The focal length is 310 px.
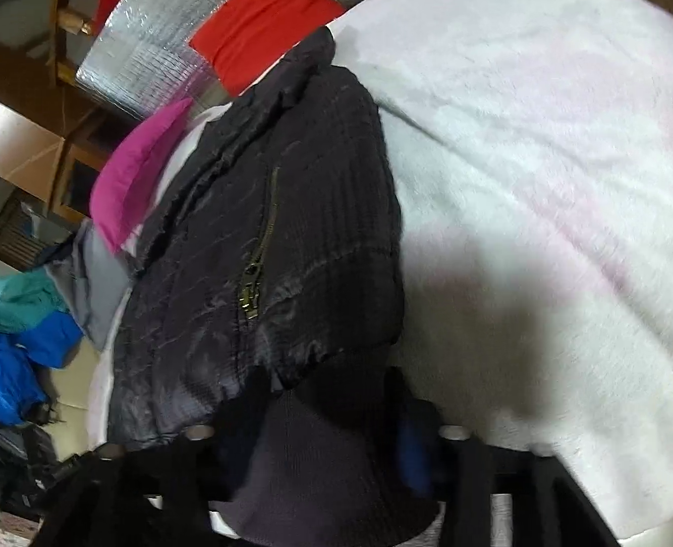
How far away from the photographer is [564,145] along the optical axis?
4.31 inches

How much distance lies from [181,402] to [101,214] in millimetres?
654

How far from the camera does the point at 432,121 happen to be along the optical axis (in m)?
0.17

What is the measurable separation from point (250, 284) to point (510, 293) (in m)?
0.13

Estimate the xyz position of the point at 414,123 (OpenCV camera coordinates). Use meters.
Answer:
(0.052, -0.099, 0.183)

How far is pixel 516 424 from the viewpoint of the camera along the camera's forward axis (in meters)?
0.09

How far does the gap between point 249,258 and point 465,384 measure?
14.3cm

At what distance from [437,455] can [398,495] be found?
3.1cm

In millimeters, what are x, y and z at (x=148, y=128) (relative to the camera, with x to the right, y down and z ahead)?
(-426, -342, 565)

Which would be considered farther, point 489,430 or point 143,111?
point 143,111

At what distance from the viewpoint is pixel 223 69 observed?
0.71m

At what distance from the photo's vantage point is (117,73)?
2.398ft

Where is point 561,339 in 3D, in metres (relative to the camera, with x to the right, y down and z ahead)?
(0.083, 0.023, 0.091)

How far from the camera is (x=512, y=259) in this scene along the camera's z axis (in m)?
0.11

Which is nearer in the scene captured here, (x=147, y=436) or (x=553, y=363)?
(x=553, y=363)

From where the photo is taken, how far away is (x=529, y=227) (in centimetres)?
11.3

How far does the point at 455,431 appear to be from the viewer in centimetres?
7.4

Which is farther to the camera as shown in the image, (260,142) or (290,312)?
(260,142)

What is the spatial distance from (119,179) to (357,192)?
2.212ft

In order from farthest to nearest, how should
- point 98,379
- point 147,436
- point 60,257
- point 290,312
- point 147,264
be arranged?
point 60,257
point 98,379
point 147,264
point 147,436
point 290,312

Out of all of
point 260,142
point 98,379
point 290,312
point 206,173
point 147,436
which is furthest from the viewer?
point 98,379

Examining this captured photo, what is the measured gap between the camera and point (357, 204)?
139 mm

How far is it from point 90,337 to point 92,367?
0.09 meters
